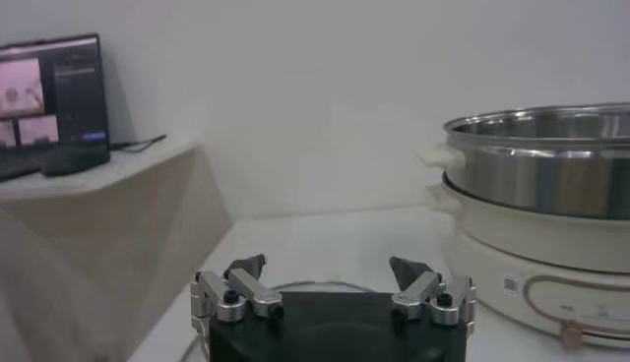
[request] farther from camera: the surface at x=226, y=241 or the surface at x=69, y=270? Reply in plain English.
[reply] Of the pair the surface at x=226, y=241 and the surface at x=69, y=270, the one farther out is the surface at x=69, y=270.
